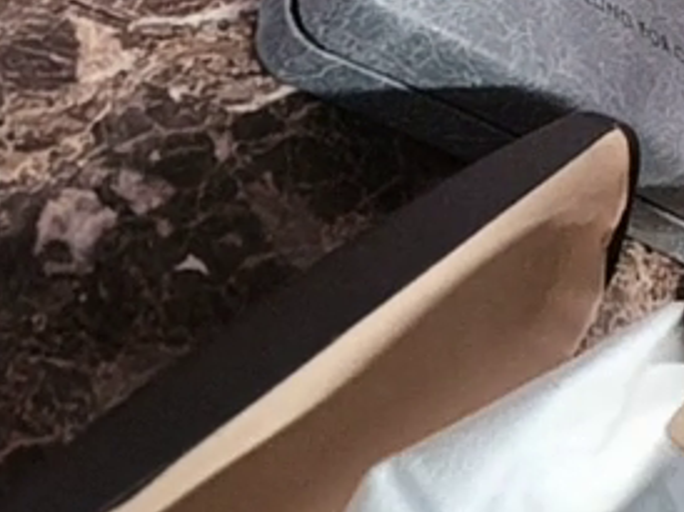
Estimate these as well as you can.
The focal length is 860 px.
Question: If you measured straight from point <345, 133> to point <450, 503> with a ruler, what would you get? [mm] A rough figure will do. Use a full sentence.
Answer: The vector from point <345, 133> to point <450, 503> has a length of 83 mm.

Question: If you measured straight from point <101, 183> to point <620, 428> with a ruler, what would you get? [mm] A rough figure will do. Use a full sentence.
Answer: The vector from point <101, 183> to point <620, 428> has a length of 104 mm.

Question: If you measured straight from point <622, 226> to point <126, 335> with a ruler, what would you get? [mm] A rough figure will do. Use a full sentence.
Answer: The vector from point <622, 226> to point <126, 335> has a length of 102 mm.

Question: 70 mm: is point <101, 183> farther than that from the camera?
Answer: yes

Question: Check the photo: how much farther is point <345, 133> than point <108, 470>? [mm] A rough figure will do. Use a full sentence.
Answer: From the viewpoint, point <345, 133> is farther than point <108, 470> by approximately 96 mm.

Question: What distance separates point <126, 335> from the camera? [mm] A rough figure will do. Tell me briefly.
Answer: The distance between the lens and point <126, 335> is 141 mm.

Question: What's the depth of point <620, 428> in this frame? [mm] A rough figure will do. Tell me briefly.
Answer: Measured from the camera, point <620, 428> is 151 mm away.

